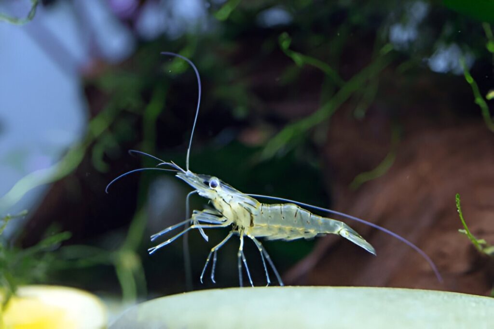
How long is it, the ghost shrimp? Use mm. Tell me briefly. Somewhere around 59 mm.
